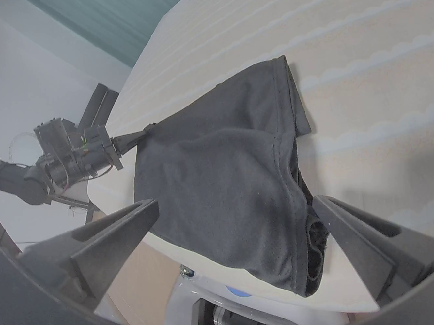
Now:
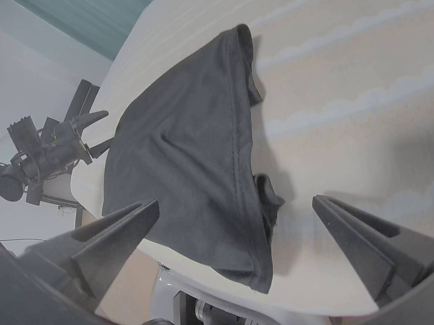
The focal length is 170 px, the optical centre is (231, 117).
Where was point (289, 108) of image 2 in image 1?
[339, 127]
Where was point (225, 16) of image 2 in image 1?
[261, 31]
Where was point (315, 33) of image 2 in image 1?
[358, 56]
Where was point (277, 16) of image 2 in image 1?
[318, 36]
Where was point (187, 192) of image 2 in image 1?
[242, 205]
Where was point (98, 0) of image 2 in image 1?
[117, 6]
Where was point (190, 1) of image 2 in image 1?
[217, 12]
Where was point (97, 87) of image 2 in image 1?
[114, 93]
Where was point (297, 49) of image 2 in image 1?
[342, 71]
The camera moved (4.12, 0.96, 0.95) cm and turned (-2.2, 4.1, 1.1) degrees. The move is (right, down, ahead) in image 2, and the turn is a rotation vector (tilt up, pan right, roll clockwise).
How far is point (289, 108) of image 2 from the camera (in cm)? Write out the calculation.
In image 1: (339, 127)
Lens distortion: too large to triangulate
Depth ≈ 13.8 cm
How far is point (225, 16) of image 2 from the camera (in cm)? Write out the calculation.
In image 1: (261, 31)
Lens distortion: too large to triangulate
Depth ≈ 26.5 cm
